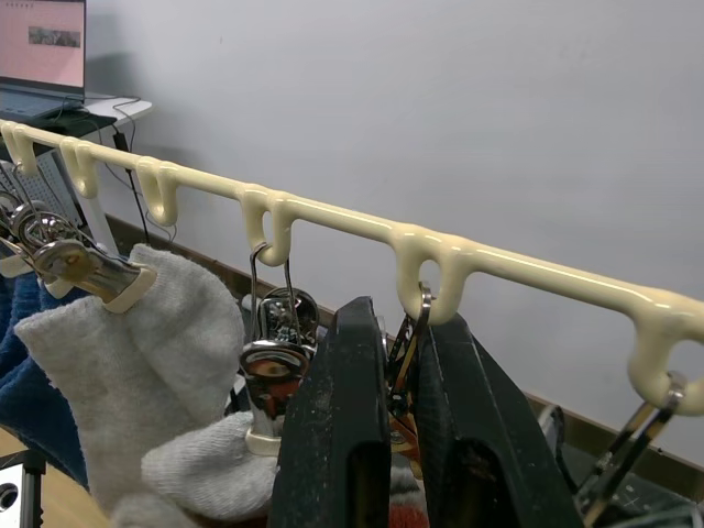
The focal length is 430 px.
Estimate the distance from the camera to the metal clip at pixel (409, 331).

around 8 cm

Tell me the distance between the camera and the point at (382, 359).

around 7 cm

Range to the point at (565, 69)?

around 66 cm

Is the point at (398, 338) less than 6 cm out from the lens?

no

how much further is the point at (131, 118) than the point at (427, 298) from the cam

around 86 cm

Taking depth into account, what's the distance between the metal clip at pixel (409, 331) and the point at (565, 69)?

around 73 cm

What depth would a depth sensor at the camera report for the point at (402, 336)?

around 8 cm

